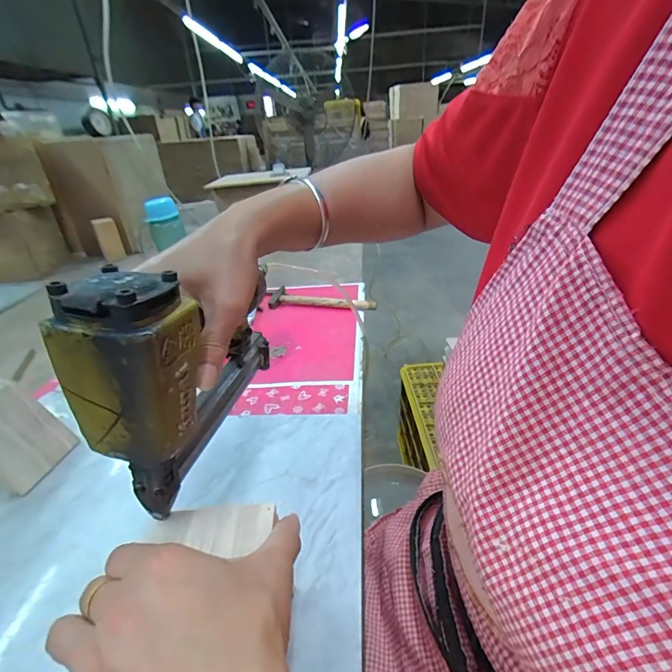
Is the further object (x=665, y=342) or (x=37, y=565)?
(x=37, y=565)

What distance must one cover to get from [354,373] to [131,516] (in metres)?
0.35

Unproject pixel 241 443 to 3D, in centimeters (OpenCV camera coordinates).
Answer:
(-12.2, 13.8, 47.7)

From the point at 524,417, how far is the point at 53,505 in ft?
1.62

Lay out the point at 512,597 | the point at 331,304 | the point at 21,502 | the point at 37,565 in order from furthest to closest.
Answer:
the point at 331,304 → the point at 21,502 → the point at 37,565 → the point at 512,597

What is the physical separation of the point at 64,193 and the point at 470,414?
149.0 cm

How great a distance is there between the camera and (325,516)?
38.5 centimetres

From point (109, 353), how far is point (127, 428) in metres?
0.05

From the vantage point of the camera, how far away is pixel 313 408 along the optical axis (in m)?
0.55

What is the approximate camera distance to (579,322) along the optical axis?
0.17m

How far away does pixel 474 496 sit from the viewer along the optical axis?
0.18 metres

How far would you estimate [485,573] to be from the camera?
0.17 meters

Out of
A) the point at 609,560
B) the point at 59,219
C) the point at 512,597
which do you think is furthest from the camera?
the point at 59,219

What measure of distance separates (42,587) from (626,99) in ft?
1.79

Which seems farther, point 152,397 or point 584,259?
point 152,397

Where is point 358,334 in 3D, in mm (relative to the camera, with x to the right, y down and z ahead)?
(43, -3, 718)

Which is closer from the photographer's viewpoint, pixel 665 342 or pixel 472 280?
pixel 665 342

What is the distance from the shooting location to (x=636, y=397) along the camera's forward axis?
14.6 cm

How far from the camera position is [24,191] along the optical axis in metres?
1.13

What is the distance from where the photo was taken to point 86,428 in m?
0.21

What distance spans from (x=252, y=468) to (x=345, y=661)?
8.56 inches

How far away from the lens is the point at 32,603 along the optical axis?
0.33 metres

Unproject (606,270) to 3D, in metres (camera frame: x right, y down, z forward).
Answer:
(0.115, -0.028, 0.158)
